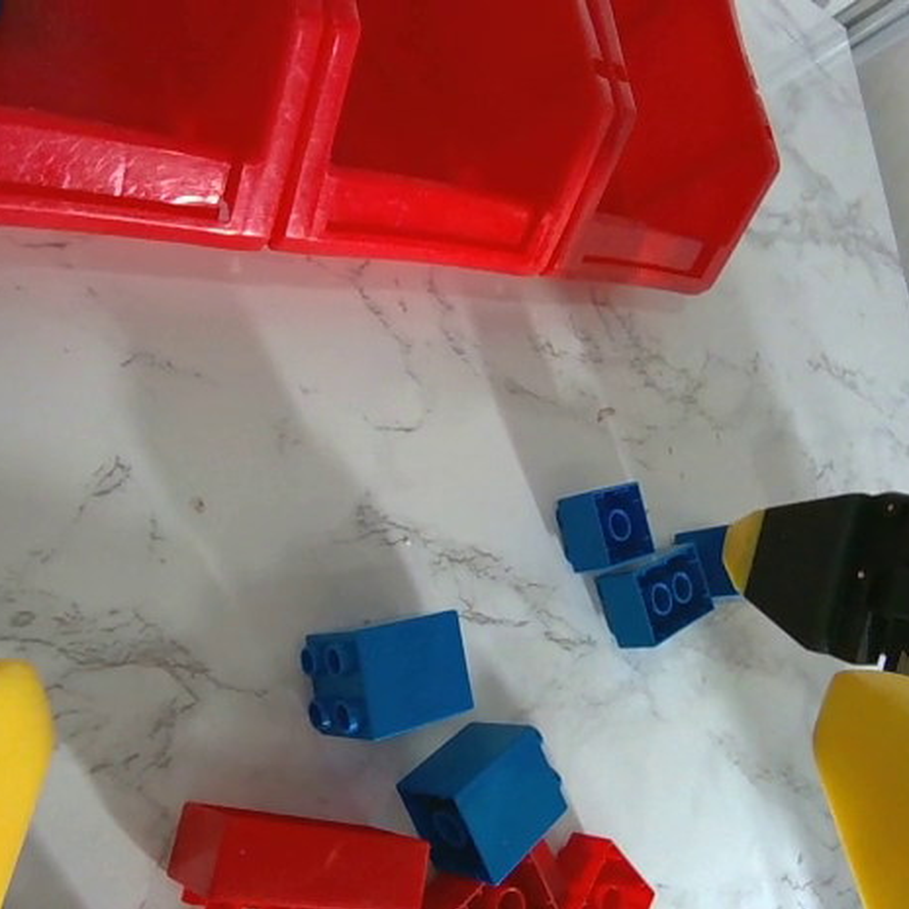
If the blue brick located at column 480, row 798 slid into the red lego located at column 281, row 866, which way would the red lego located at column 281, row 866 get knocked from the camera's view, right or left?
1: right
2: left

2

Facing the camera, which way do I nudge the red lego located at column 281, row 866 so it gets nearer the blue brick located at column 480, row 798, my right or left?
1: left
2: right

1

